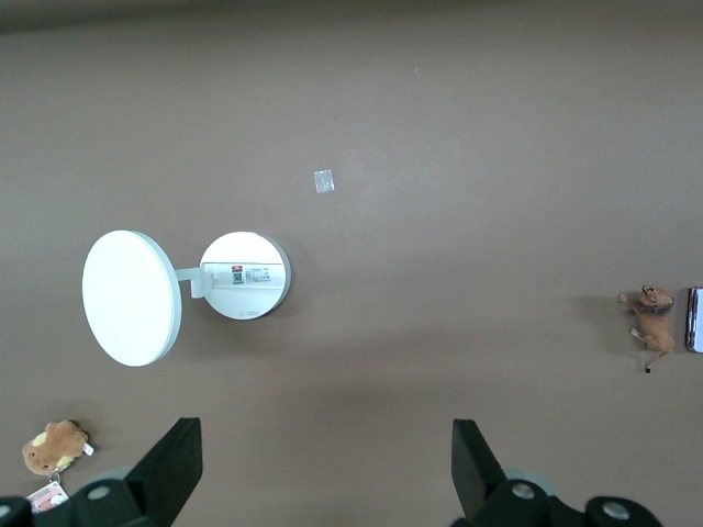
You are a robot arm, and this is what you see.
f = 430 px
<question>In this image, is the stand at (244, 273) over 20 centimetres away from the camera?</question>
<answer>yep</answer>
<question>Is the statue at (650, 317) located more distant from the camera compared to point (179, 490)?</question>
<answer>yep</answer>
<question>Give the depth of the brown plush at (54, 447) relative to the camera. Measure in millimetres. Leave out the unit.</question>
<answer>591</answer>
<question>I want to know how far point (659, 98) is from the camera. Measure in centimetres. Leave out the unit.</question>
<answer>55.1</answer>
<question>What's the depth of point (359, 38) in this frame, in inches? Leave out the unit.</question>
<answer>22.3</answer>
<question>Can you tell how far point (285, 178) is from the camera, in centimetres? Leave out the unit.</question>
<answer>58.4</answer>
